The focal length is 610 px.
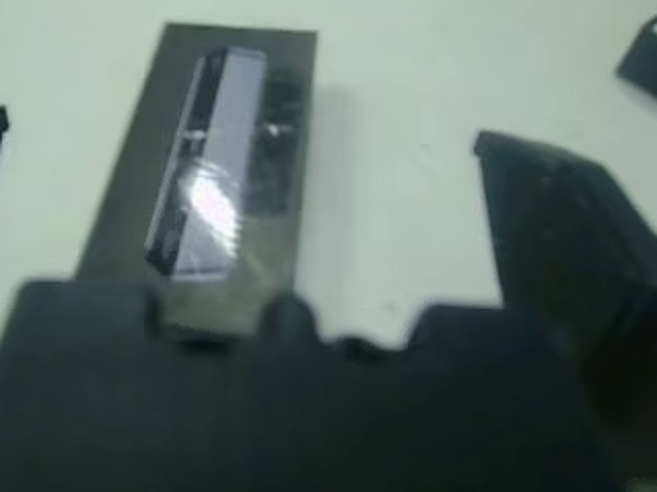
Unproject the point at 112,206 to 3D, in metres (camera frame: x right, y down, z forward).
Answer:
(-0.056, -0.010, 0.151)

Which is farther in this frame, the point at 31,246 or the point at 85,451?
the point at 31,246

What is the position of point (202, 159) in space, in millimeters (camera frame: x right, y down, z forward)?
(-34, -23, 161)

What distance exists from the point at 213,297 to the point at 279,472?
0.098 metres

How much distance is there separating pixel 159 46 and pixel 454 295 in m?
0.118

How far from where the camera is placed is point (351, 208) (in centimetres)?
19.1

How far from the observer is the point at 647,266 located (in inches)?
3.19

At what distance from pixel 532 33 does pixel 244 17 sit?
0.114 m

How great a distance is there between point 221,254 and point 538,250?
75mm

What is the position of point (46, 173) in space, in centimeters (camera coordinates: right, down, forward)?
(-9.3, -2.3, 18.9)

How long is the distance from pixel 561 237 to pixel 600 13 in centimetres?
19.9

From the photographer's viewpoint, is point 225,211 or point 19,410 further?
point 225,211

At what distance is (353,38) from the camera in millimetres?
237

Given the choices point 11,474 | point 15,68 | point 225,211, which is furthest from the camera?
point 15,68

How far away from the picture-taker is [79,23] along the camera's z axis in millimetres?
232

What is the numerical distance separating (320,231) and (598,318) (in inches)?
4.26

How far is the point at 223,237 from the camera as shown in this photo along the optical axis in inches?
5.87

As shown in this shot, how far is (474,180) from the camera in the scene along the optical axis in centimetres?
20.1

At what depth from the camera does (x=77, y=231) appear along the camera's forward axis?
17.8 centimetres

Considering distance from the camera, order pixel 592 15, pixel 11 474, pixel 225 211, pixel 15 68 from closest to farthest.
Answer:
pixel 11 474, pixel 225 211, pixel 15 68, pixel 592 15

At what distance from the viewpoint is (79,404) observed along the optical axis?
0.154ft

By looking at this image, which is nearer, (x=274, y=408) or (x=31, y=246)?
(x=274, y=408)

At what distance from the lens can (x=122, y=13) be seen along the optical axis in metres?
0.237
